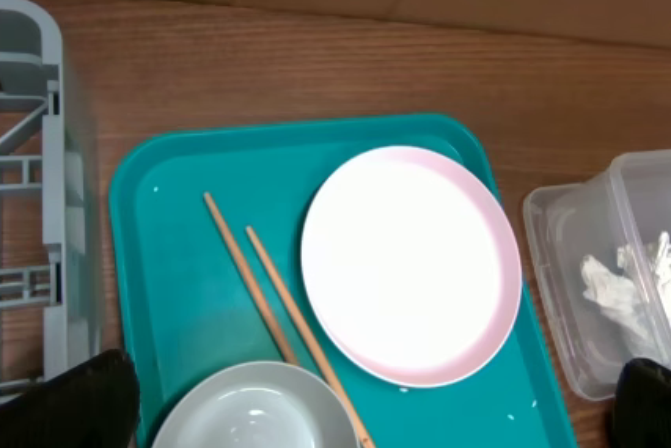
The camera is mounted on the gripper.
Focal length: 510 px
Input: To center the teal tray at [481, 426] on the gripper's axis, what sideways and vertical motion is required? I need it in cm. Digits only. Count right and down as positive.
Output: [7.8, 25.6]
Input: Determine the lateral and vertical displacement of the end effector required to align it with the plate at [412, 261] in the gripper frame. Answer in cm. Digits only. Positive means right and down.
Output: [2.6, 15.3]
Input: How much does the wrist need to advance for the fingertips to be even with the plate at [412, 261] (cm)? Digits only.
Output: 27.3
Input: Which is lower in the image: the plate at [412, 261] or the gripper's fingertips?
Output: the gripper's fingertips
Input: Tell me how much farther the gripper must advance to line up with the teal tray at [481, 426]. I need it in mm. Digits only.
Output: 202
